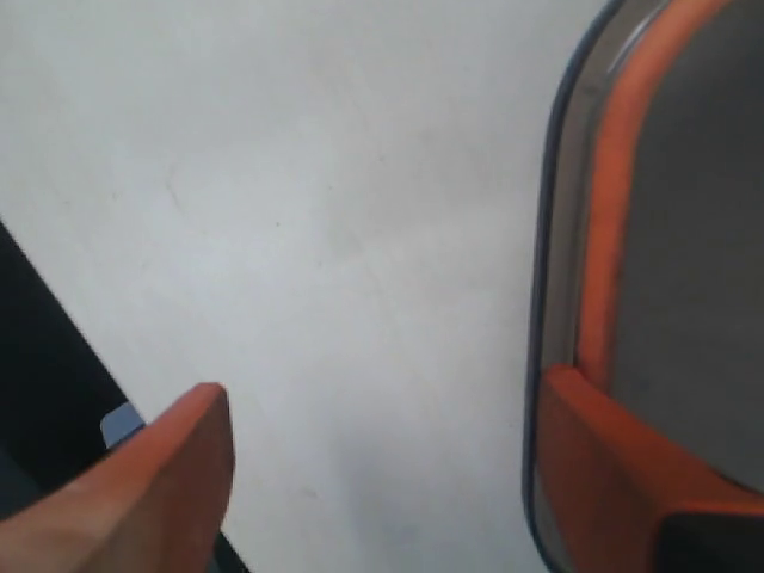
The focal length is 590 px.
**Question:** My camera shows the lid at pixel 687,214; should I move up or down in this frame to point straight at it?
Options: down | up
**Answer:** up

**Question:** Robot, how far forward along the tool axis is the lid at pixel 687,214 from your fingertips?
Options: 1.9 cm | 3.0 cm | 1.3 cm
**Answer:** 3.0 cm

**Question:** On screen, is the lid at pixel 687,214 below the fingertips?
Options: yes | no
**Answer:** no

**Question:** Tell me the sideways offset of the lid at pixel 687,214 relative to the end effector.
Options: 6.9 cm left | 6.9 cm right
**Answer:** 6.9 cm right

